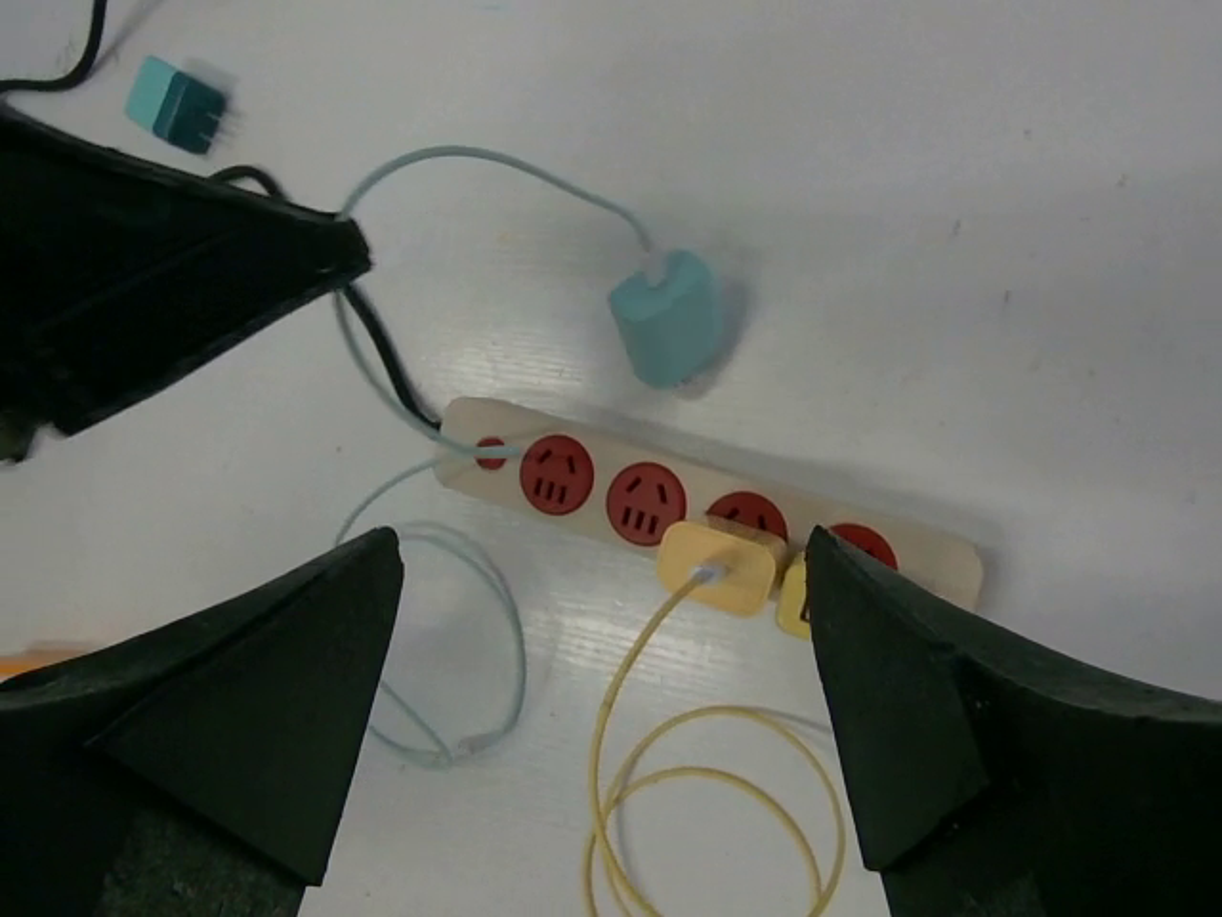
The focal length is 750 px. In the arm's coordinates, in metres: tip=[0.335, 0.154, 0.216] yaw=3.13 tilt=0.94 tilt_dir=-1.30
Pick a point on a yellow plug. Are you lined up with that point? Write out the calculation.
Yellow plug: pixel (749, 553)
Spot straight below the gripper: (767, 505)
Offset right in the image: about 0.003 m
Offset up in the image: about -0.014 m
Image right, in the arm's axes = (cos(yaw), sin(yaw)) = (cos(3.13), sin(3.13)) = (-1.000, 0.012)
Image up, in the arm's axes = (-sin(yaw), cos(yaw)) = (-0.012, -1.000)
Move = offset right * image right + offset up * image up = 0.003 * (-1.000, 0.012) + (-0.014) * (-0.012, -1.000) = (-0.003, 0.014) m
Goal = tip + move = (0.335, 0.154) + (-0.003, 0.014) = (0.332, 0.168) m
Length of the move = sqrt((-0.003)^2 + 0.014^2) = 0.014 m
Lined up (within 0.02 m)? 0.014 < 0.02, so yes
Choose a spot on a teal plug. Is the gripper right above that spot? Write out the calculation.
Teal plug: pixel (673, 319)
Spot straight below the gripper: (767, 505)
Offset right in the image: about -0.037 m
Offset up in the image: about 0.078 m
Image right, in the arm's axes = (cos(yaw), sin(yaw)) = (cos(3.13), sin(3.13)) = (-1.000, 0.012)
Image up, in the arm's axes = (-sin(yaw), cos(yaw)) = (-0.012, -1.000)
Move = offset right * image right + offset up * image up = -0.037 * (-1.000, 0.012) + 0.078 * (-0.012, -1.000) = (0.036, -0.078) m
Goal = tip + move = (0.335, 0.154) + (0.036, -0.078) = (0.371, 0.076) m
Length of the move = sqrt(0.036^2 + (-0.078)^2) = 0.086 m
Lined up (within 0.02 m)? 0.086 >= 0.02, so no
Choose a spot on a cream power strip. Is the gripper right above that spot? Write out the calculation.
Cream power strip: pixel (613, 488)
Spot straight below the gripper: (767, 505)
Offset right in the image: about -0.068 m
Offset up in the image: about 0.007 m
Image right, in the arm's axes = (cos(yaw), sin(yaw)) = (cos(3.13), sin(3.13)) = (-1.000, 0.012)
Image up, in the arm's axes = (-sin(yaw), cos(yaw)) = (-0.012, -1.000)
Move = offset right * image right + offset up * image up = -0.068 * (-1.000, 0.012) + 0.007 * (-0.012, -1.000) = (0.068, -0.008) m
Goal = tip + move = (0.335, 0.154) + (0.068, -0.008) = (0.403, 0.146) m
Length of the move = sqrt(0.068^2 + (-0.008)^2) = 0.068 m
Lined up (within 0.02 m)? 0.068 >= 0.02, so no
